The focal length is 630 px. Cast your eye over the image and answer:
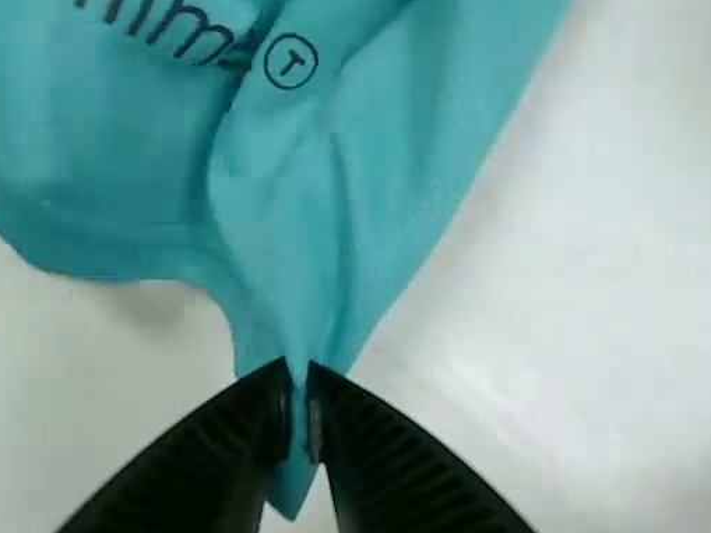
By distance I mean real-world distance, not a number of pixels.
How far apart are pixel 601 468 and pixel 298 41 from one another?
15.8cm

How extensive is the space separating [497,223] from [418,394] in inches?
2.45

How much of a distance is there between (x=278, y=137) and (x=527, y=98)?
0.218 ft

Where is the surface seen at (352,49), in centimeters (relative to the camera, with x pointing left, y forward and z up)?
(0.1, 16.3, 5.5)

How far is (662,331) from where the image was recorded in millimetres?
183

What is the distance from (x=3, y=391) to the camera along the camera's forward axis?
243 mm

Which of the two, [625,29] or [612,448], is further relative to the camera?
[612,448]

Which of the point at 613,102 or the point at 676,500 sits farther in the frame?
the point at 676,500

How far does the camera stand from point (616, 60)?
162 mm

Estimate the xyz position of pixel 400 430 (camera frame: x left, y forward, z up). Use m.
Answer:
(-0.008, 0.109, -0.029)

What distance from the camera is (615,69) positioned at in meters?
0.163

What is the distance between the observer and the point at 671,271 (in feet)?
0.582

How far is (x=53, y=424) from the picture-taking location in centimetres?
24.3

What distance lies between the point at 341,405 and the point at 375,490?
0.025 m

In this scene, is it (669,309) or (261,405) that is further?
(669,309)

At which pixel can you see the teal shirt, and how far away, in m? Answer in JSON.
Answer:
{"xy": [312, 162], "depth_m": 0.160}

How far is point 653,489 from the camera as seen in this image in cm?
20.0

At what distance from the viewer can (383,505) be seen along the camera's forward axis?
0.092 meters
